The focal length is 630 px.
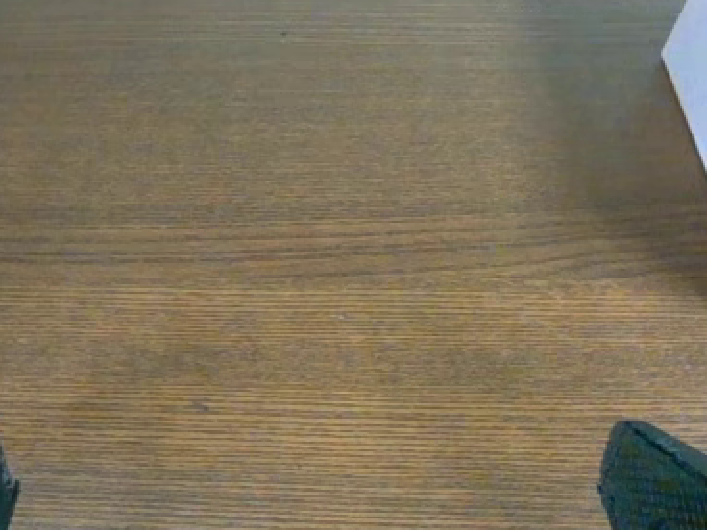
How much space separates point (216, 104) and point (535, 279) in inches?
7.43

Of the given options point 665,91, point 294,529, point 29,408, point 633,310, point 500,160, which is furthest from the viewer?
point 665,91

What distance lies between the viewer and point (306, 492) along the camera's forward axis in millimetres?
211

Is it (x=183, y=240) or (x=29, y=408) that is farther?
(x=183, y=240)

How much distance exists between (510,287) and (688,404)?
0.07 metres

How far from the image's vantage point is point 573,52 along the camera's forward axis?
1.191 feet

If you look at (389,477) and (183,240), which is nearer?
(389,477)

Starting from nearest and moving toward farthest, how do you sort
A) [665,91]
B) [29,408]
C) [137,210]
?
[29,408]
[137,210]
[665,91]

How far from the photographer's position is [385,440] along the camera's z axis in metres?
0.22

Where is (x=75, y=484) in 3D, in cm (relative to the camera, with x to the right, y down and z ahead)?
(-9.5, 7.5, 21.0)

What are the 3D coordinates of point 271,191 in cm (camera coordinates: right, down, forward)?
(-3.9, -3.5, 29.5)

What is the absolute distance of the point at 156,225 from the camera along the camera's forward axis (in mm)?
280

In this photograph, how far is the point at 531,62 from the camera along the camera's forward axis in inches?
14.08

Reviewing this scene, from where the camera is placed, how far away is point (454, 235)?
27.9 cm

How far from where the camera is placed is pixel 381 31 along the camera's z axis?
375 mm

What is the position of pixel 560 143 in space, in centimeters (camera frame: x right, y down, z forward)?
(10.3, -6.1, 31.6)

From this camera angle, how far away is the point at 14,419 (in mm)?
223

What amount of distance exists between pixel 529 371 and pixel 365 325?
0.06 m

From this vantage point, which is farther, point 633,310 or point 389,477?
point 633,310

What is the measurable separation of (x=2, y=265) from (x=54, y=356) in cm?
5.8

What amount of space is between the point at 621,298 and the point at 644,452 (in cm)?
18.5

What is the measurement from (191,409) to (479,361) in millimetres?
109

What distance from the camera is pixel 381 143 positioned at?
0.32 m
